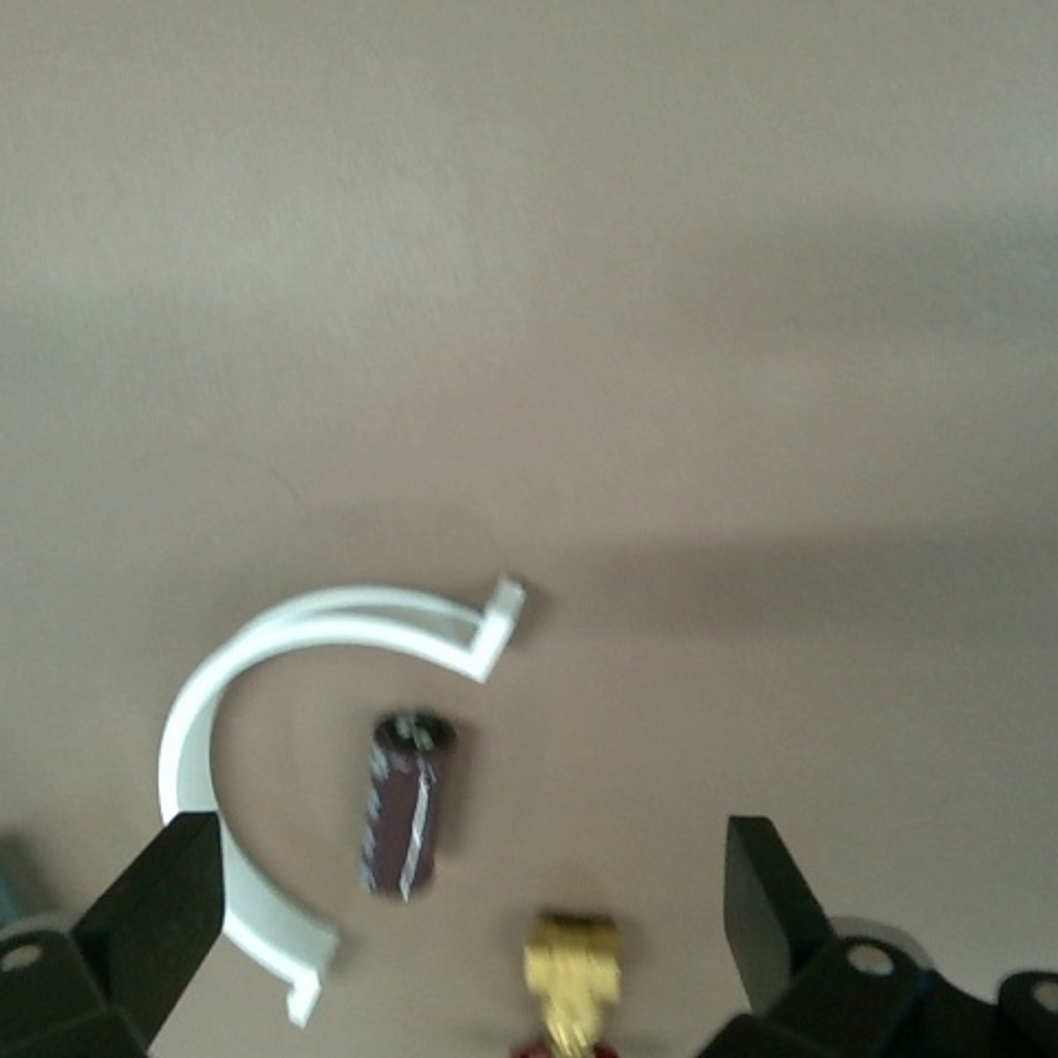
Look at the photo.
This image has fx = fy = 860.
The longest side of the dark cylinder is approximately 0.07 m.
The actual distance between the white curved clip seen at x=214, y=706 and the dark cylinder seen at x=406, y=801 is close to 0.08 m.
